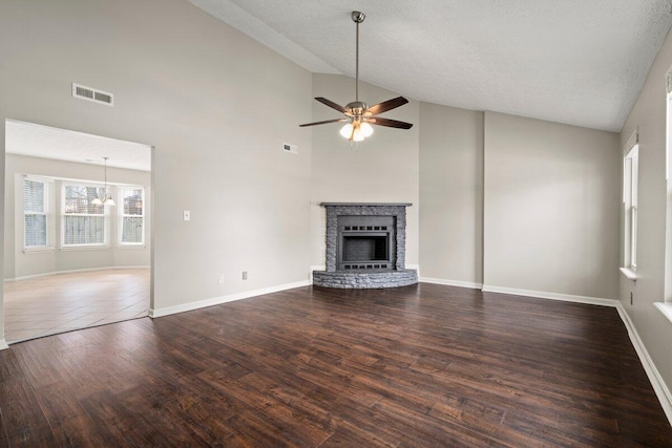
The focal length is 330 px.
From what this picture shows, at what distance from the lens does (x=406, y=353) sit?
303 centimetres

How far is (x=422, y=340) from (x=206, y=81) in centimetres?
432

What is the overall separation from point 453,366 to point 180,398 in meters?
2.09

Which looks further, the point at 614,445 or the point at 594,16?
the point at 594,16

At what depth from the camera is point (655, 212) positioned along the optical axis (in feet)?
8.32

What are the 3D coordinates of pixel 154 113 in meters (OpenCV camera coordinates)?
(-2.21, -1.34, 4.03)

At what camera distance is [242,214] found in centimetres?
511

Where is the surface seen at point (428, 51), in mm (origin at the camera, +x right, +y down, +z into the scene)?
(1082, -2006, 3850)

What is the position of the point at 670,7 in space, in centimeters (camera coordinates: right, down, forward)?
(202, -130, 199)

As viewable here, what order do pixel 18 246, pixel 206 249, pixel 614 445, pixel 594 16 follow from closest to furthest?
1. pixel 614 445
2. pixel 594 16
3. pixel 206 249
4. pixel 18 246

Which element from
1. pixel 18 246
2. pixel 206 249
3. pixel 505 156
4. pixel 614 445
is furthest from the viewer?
pixel 18 246

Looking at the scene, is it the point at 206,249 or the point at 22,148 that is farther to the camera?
the point at 22,148

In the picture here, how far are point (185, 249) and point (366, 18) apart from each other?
358cm

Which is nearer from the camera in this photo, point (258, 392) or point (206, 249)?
point (258, 392)

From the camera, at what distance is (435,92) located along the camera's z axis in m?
5.53

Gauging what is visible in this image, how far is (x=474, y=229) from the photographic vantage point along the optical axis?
6.00 meters

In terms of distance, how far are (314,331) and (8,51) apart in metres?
3.92

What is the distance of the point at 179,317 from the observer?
4.11 meters

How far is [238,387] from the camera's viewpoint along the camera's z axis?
2387 millimetres

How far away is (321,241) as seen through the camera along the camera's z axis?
20.7 ft

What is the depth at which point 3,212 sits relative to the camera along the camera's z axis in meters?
3.10

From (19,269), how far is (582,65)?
382 inches

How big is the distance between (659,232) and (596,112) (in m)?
2.40
